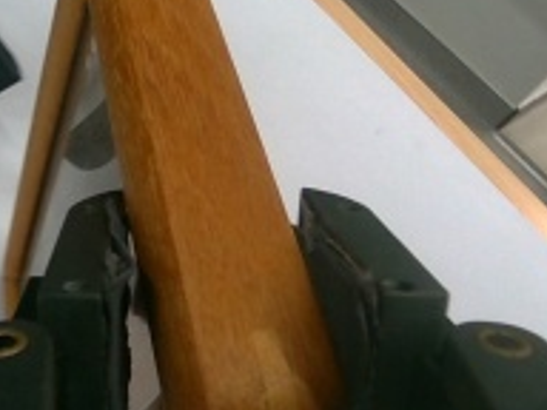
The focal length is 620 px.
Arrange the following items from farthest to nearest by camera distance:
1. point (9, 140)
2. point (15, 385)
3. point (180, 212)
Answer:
point (9, 140) > point (180, 212) > point (15, 385)

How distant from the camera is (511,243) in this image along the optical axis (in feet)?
1.348

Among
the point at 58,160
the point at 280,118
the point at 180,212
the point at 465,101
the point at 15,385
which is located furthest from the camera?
the point at 465,101

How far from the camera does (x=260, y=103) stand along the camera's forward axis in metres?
0.384

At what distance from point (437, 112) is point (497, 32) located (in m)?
1.429

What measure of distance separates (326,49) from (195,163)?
0.373m

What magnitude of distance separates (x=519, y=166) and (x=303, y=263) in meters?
1.846

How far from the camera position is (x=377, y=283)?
0.079m

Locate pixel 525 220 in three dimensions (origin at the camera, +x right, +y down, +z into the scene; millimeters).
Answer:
(158, 10, 430)

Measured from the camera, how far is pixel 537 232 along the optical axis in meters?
0.430

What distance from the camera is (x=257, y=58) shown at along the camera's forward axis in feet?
1.344

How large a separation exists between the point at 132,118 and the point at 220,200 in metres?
0.020

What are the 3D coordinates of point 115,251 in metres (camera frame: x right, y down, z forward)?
(-0.022, 0.006, 0.082)

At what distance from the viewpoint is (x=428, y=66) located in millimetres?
1885

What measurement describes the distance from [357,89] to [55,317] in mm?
388

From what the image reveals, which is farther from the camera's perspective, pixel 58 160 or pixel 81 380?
pixel 58 160

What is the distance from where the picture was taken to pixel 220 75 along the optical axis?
115 mm

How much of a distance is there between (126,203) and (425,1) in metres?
1.899

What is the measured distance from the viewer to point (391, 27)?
190.8 cm

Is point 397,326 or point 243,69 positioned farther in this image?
point 243,69

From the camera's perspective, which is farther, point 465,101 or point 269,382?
point 465,101

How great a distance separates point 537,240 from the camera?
0.424 meters

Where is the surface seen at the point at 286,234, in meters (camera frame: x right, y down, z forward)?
(0.002, 0.004, 0.093)
